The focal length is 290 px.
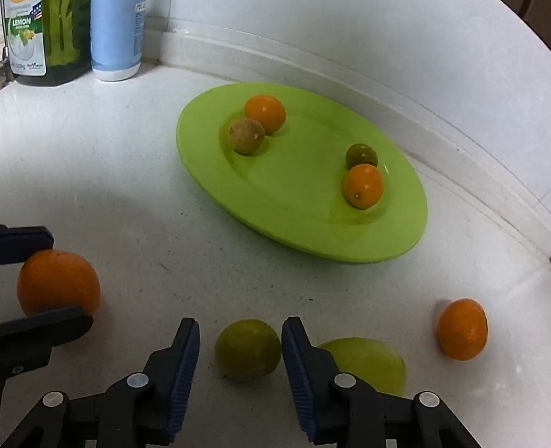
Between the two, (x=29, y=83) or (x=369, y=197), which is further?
(x=29, y=83)

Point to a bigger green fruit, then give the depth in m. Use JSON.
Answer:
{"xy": [368, 364], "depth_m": 0.107}

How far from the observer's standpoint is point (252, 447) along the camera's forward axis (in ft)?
0.344

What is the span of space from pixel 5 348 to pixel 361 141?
1.031 ft

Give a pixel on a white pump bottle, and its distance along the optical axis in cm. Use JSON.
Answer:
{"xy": [118, 12], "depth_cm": 20.1}

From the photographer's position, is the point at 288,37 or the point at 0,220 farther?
the point at 288,37

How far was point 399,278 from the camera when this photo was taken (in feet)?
0.652

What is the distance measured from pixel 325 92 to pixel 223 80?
0.121 meters

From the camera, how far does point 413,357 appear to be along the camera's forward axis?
0.160 m

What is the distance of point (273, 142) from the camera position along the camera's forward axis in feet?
0.807

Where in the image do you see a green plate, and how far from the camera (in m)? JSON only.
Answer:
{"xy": [283, 215], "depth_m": 0.182}

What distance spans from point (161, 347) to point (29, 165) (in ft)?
0.576

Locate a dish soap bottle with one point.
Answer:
(47, 3)

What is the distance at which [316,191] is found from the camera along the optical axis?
22.1cm

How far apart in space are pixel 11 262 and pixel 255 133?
0.582ft

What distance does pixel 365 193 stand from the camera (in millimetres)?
206

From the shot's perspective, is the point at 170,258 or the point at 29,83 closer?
the point at 170,258

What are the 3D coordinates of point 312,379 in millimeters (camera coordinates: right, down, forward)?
(12, 45, 77)

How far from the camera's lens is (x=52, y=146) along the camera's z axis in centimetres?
18.0

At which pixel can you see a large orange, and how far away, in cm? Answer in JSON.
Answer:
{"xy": [57, 284], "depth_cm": 9.1}

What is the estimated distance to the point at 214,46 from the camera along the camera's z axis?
29.2 centimetres

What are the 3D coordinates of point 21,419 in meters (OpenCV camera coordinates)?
(-0.115, 0.090, 0.071)
